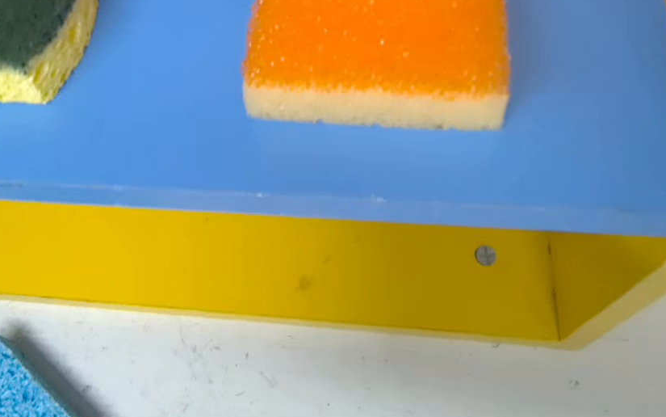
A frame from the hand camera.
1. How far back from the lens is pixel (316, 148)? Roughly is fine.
15 centimetres
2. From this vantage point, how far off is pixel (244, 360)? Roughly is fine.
27 centimetres
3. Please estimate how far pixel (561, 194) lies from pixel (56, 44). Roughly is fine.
15 centimetres
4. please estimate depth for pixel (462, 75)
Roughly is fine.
13 centimetres
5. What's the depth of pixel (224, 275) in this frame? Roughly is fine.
28 centimetres
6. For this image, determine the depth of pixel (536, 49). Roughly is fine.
15 centimetres
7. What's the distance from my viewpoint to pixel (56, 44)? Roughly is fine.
15 centimetres
